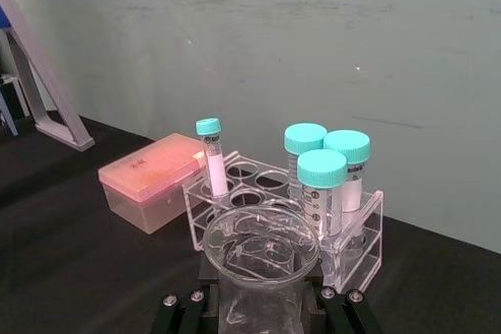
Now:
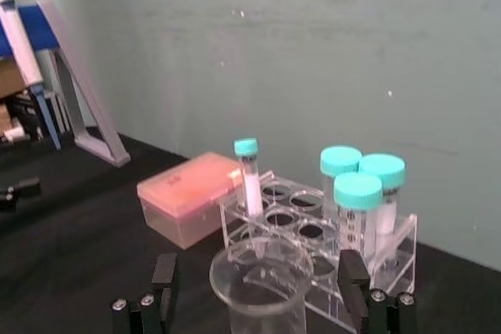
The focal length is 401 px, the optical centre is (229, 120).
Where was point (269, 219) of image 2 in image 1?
[234, 200]
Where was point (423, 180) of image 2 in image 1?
[390, 155]
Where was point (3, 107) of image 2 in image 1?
out of view
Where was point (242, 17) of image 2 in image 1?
out of view
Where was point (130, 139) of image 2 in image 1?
[95, 123]
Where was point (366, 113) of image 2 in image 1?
[334, 89]
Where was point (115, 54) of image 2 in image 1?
[77, 35]
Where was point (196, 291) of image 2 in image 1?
[161, 278]
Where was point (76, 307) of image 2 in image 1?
[34, 300]
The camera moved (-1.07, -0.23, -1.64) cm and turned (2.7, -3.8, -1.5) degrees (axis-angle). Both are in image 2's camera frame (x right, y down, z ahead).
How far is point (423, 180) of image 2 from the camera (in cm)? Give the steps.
In image 1: (390, 155)
Lens distortion: small
With the camera's turn undone = (390, 155) rotated by (-2.7, 3.8, 1.5) degrees = (422, 180)
Disparity in x = 422 - 423 = -1 px, too small to triangulate
Depth by eye ≈ 67.2 cm
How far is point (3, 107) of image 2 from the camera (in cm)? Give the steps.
In image 1: out of view, so can't triangulate
Depth by eye ≈ 175.5 cm
